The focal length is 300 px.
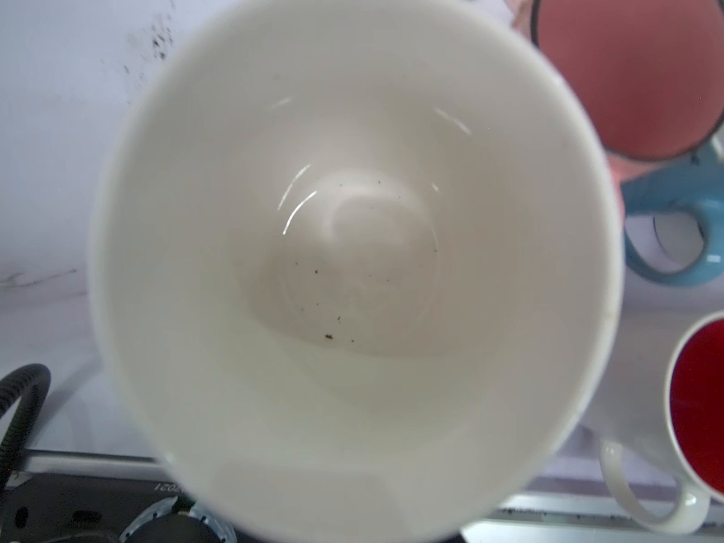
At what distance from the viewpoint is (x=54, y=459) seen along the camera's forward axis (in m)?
0.20

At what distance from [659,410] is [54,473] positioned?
337mm

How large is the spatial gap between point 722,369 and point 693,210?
100mm

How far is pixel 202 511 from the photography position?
0.19m

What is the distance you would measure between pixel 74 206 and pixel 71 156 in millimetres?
33

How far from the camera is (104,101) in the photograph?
8.35 inches

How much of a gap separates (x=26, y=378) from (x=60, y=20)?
224 millimetres

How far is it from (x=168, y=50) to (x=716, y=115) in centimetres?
30.8

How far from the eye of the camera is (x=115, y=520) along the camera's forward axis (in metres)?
0.19

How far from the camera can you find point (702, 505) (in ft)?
0.49

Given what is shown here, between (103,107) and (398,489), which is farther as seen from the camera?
(103,107)

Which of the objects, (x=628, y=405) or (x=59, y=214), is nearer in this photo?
(x=628, y=405)

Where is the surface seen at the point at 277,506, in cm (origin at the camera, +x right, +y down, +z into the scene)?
(-1.7, 4.4, 6.3)

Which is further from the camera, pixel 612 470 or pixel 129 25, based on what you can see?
pixel 129 25

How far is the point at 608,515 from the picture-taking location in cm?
22.2

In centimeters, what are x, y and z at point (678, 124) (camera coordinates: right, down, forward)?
(13.0, -5.6, 12.0)

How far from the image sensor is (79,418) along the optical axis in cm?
19.7

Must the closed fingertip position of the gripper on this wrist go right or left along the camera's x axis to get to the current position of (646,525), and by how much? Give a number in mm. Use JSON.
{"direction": "right", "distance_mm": 153}

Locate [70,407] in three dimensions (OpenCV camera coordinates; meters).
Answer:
(-0.182, 0.079, 0.197)

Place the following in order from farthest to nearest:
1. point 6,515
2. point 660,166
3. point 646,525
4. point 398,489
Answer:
point 6,515
point 646,525
point 660,166
point 398,489

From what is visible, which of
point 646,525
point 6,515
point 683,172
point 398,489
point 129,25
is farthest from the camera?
point 129,25

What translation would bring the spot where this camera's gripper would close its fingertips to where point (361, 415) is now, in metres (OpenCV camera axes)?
(-0.002, -0.008, -0.001)

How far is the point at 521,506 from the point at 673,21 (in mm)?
273

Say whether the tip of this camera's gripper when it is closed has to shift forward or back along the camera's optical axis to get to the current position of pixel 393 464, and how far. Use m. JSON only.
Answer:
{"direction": "back", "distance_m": 0.021}

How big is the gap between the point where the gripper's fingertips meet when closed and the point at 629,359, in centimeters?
15.5

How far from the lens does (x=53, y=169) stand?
0.21 m

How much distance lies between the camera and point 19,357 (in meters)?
0.20
